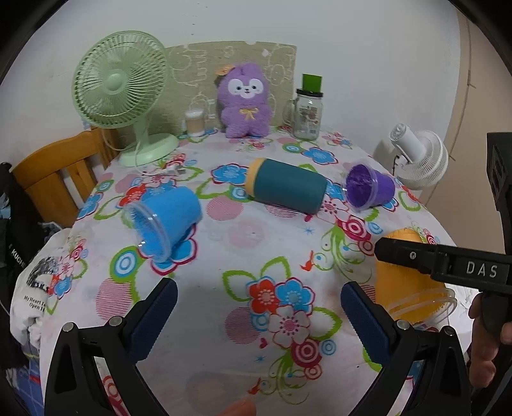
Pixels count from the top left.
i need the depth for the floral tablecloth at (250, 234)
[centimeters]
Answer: Around 25.1 centimeters.
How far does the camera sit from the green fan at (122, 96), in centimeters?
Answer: Around 24.8 centimeters.
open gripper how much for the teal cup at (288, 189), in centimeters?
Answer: Around 6.0 centimeters.
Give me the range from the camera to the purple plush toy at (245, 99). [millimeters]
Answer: Around 426 millimeters.
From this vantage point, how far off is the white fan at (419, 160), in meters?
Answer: Around 0.552 meters.
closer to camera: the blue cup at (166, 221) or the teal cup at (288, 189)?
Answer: The blue cup.
